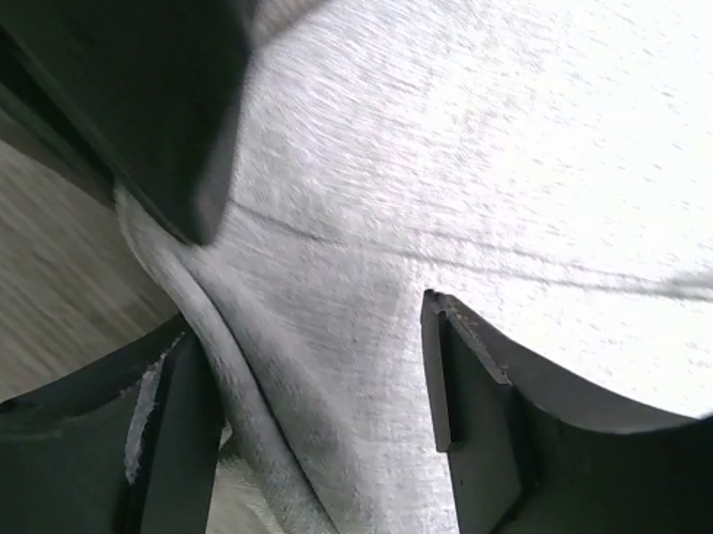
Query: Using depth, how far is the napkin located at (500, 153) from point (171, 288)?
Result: around 12.5 cm
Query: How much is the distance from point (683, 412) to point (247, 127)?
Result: around 20.9 cm
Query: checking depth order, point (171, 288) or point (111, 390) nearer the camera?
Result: point (111, 390)
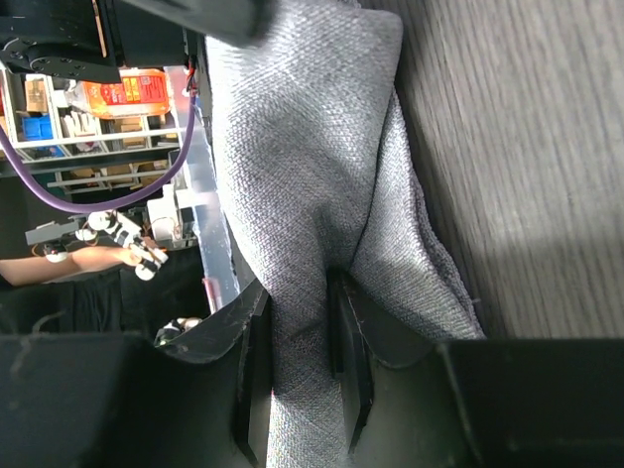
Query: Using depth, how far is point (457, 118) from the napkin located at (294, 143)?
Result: around 3.8 cm
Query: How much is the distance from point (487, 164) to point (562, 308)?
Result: around 3.0 cm
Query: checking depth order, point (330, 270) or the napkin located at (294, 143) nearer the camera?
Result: the napkin located at (294, 143)
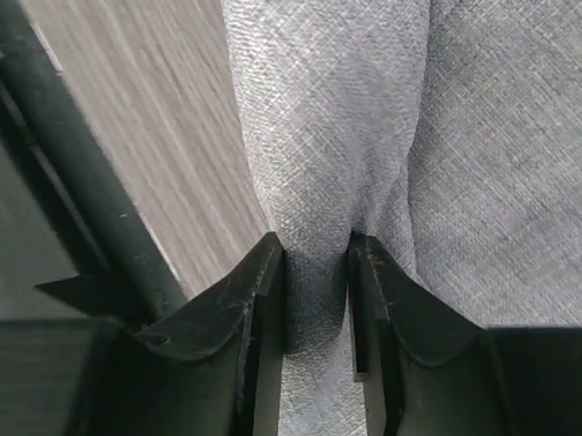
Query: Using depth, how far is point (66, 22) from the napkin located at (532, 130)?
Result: around 14.6 cm
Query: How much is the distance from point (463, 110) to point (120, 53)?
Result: around 10.7 cm
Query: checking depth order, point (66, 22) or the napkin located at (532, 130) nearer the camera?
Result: the napkin located at (532, 130)
